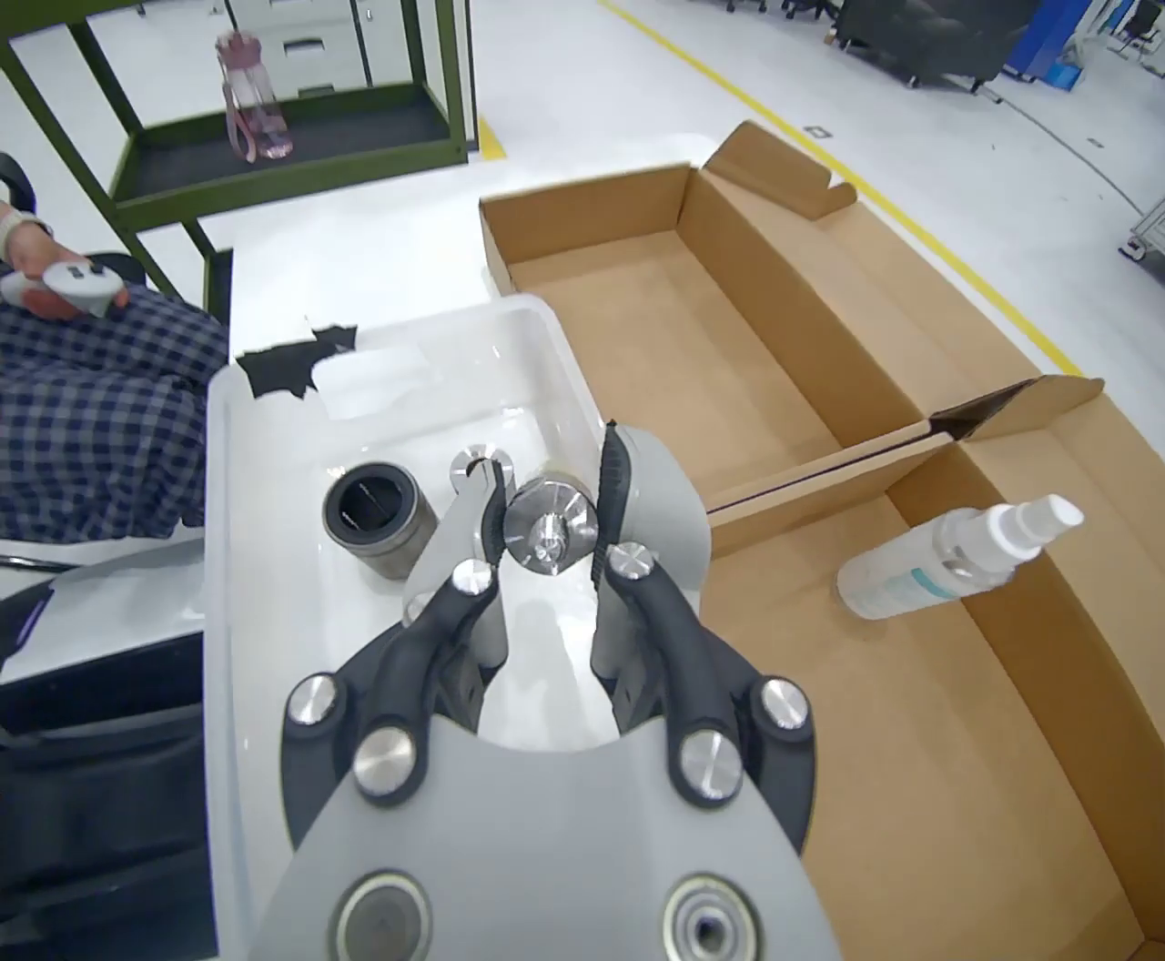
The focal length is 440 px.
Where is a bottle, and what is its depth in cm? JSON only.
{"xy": [965, 551], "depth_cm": 18.7}
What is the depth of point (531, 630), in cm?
26.9
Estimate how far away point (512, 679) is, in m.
0.256
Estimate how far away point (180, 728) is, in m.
0.500
